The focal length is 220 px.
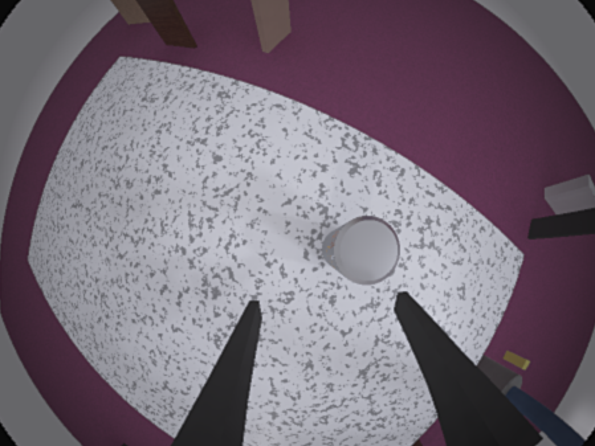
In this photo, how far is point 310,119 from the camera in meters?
0.311

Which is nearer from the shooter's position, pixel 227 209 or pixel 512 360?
pixel 227 209

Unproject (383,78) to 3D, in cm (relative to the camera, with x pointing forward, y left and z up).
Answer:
(116.5, -55.7, 94.1)

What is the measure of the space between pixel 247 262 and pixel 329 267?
110mm

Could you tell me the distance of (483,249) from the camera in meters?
0.279

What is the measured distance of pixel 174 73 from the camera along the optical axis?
33.8cm

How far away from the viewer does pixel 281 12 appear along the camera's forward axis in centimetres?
99.3

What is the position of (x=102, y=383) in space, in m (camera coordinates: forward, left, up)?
(1.006, 1.659, -1.351)

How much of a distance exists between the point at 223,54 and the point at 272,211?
5.289 feet

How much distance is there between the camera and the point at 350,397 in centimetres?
26.3

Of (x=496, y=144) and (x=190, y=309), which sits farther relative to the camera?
(x=496, y=144)

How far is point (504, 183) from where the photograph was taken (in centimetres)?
106.0

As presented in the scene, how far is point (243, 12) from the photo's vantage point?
130.3 centimetres

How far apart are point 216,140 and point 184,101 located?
124 mm

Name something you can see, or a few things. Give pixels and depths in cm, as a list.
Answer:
- can (363, 250): 15.6 cm

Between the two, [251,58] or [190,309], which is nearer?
[190,309]

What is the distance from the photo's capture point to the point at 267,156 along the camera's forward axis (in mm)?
307

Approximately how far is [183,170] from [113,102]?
32.7cm
